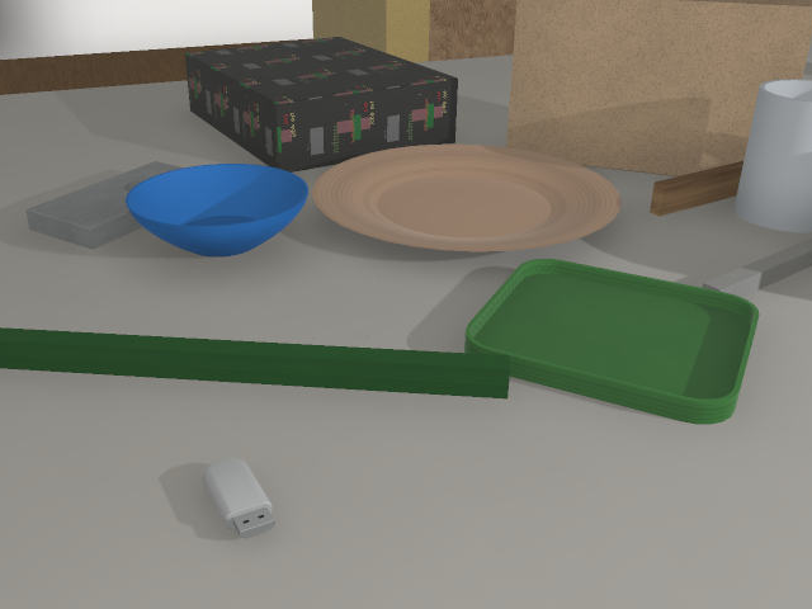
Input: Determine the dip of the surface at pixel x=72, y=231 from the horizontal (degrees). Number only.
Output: 89
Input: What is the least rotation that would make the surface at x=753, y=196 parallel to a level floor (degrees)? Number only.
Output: 90
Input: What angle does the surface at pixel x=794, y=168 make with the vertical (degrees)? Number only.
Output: 0
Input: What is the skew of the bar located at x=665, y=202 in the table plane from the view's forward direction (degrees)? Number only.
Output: 57
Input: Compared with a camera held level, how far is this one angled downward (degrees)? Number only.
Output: 28
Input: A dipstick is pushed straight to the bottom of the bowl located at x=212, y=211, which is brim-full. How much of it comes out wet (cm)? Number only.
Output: 2.9
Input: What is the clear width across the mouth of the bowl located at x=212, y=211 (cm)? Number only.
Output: 11.6
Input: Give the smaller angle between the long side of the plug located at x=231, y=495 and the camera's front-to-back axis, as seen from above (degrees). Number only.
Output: 30
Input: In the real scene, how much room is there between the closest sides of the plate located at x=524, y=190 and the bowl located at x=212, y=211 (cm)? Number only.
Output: 1.7
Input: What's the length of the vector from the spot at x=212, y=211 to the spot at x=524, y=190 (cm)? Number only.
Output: 23.7
